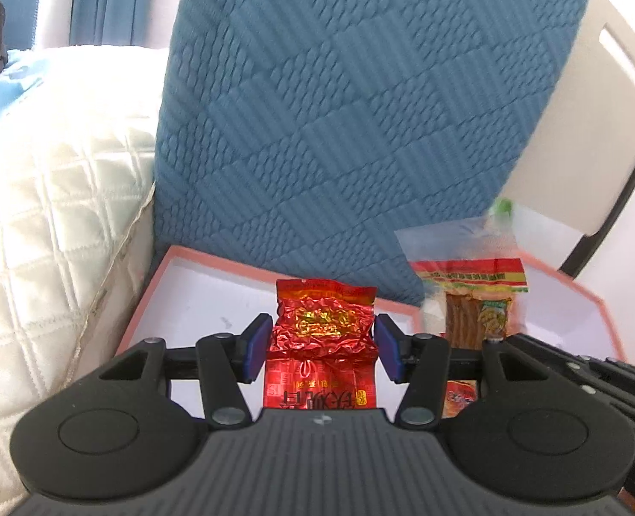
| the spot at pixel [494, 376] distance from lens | 7cm |
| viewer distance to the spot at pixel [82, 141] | 24cm |
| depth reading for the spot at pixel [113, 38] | 134cm |
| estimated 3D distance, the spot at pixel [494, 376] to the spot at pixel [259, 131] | 26cm |
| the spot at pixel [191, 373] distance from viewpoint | 9cm |
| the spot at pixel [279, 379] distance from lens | 12cm |
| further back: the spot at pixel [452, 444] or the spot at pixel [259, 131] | the spot at pixel [259, 131] |
